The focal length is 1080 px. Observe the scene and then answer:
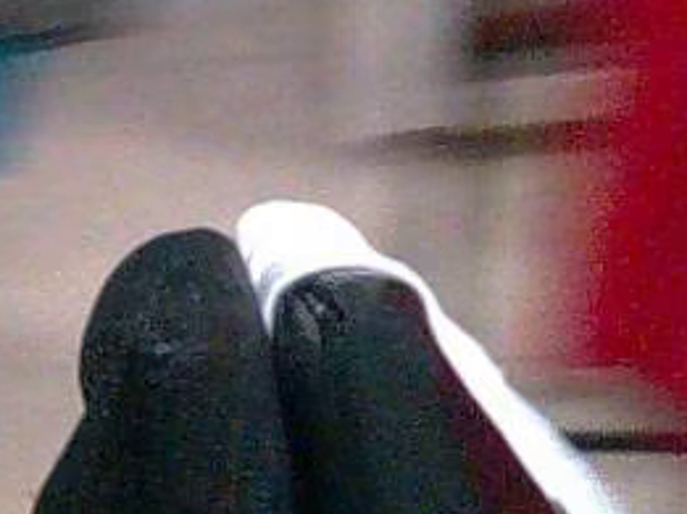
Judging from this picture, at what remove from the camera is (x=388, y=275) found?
0.086 m

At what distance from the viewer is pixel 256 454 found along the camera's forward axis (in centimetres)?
6.6

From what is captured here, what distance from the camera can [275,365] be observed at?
7.8 centimetres

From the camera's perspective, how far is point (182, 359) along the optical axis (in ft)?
0.233

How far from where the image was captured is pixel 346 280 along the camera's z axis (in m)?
0.084

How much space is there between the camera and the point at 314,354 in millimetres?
77

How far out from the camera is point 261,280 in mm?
88
